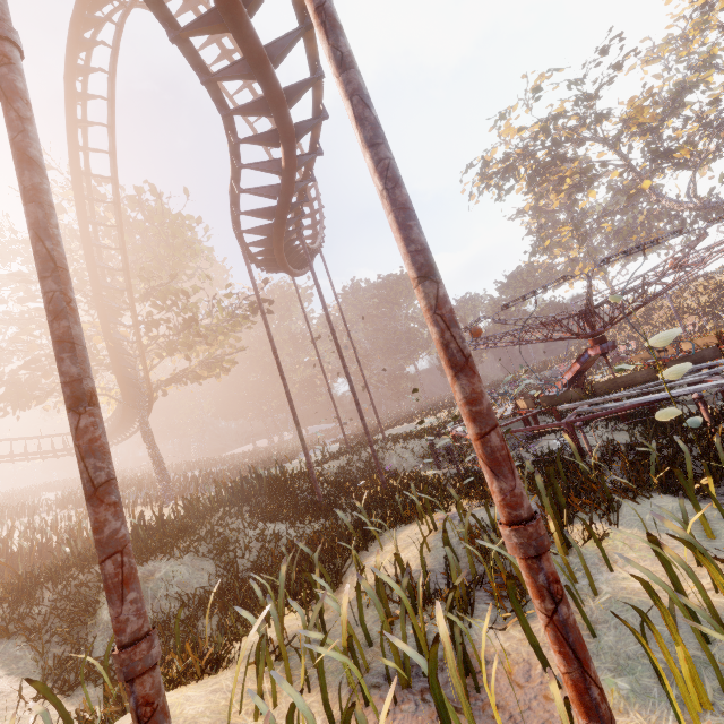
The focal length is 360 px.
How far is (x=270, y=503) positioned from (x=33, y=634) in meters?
5.73

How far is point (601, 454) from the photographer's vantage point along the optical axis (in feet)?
24.4

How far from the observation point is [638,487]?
5832 mm

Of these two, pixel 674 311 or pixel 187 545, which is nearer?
pixel 187 545

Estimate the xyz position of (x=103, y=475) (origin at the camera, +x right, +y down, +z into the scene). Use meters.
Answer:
(-1.43, 0.63, 2.00)

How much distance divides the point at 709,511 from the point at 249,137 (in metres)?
10.4

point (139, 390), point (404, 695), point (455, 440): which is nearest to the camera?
point (404, 695)

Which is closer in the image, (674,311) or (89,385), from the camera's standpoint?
(89,385)

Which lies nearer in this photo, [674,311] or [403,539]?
[403,539]

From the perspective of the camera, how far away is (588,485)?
6301 mm

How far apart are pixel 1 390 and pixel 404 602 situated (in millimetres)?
99288

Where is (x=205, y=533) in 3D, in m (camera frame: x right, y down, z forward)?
(-4.08, 4.46, 9.42)

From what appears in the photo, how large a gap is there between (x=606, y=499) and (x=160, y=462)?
22.4 metres

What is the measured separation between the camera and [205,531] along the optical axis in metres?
9.91

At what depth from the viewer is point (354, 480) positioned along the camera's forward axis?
15.7m

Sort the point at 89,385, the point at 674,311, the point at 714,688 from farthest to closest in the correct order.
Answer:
the point at 674,311
the point at 714,688
the point at 89,385

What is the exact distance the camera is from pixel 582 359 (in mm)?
13930

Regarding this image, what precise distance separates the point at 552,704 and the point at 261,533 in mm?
8193

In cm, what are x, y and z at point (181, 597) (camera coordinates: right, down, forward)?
(-379, 495, 760)

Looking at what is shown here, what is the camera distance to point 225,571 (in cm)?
867

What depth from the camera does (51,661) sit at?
6508mm

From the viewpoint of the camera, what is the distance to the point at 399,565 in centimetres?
454

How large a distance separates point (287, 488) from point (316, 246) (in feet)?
41.2
